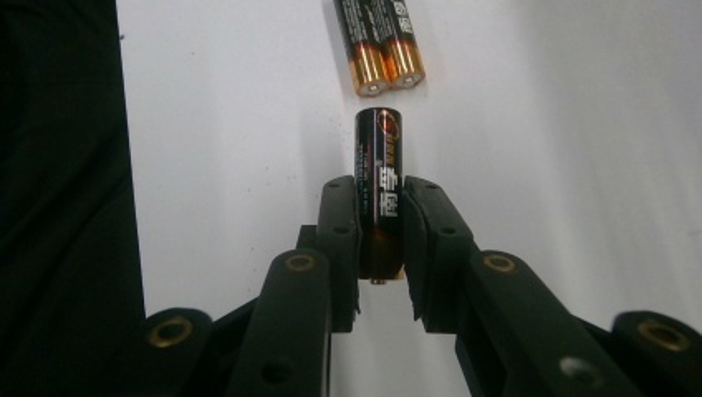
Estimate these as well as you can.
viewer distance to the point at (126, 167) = 8.2 inches
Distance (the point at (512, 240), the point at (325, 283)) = 3.9 inches
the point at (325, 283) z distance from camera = 2.6 inches
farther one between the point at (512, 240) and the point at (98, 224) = the point at (98, 224)
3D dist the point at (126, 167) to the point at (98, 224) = 1.4 inches
